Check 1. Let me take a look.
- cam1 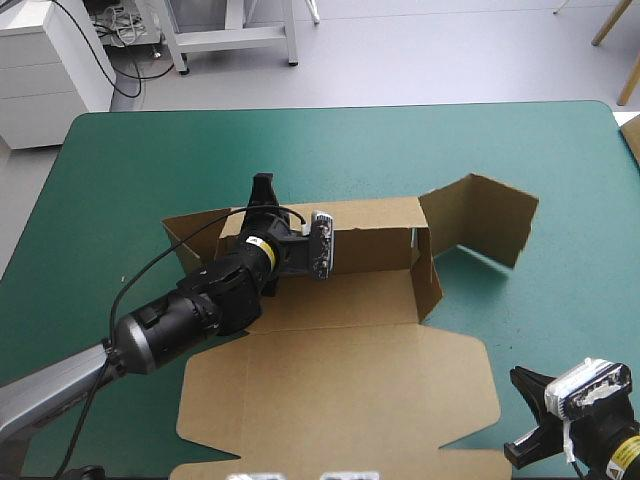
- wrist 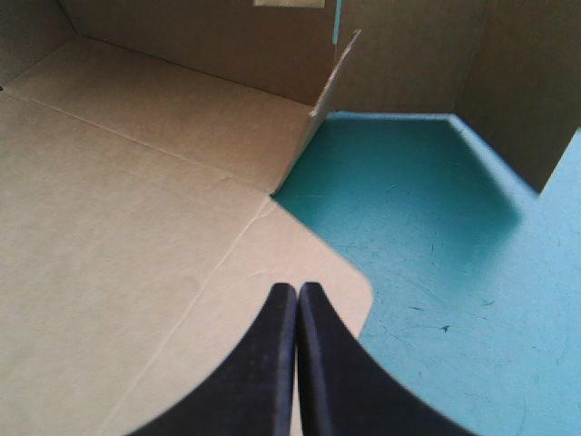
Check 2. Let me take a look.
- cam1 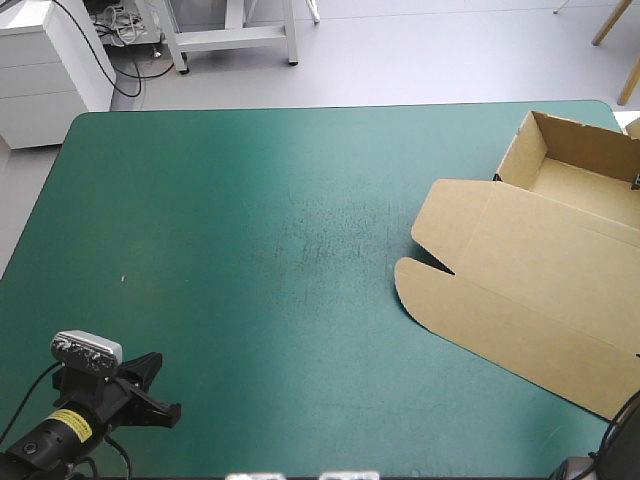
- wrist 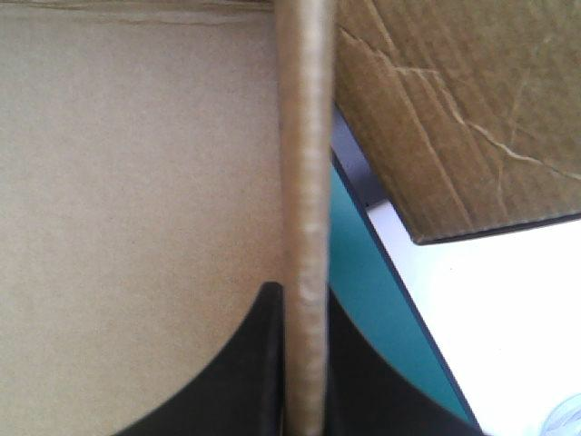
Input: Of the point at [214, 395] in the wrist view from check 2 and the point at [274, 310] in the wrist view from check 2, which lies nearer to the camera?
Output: The point at [214, 395] in the wrist view from check 2.
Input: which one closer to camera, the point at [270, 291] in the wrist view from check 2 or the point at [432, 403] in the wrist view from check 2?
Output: The point at [432, 403] in the wrist view from check 2.
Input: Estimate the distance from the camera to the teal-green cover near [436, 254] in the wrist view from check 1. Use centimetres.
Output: About 29.8 cm.
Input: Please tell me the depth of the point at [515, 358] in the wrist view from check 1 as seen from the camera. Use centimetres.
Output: About 25.7 cm.
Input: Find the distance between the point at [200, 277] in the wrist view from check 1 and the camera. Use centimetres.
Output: About 28.8 cm.
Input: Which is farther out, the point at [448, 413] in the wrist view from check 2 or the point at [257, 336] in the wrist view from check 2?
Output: The point at [257, 336] in the wrist view from check 2.
